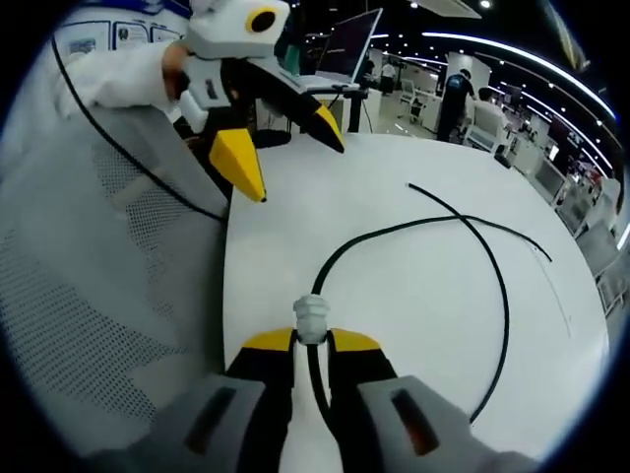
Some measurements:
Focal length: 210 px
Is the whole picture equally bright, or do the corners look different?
The corners are black, while the middle of the picture is brightly lit.
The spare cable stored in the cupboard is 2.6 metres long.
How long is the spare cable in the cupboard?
2.6 metres
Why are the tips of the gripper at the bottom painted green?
They're yellow, not green.
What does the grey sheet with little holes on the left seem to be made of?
It looks like a woven mesh fabric.
Check whether the width of the white gland @ (312, 317) is under 0.9 cm. Reply YES or NO.
NO
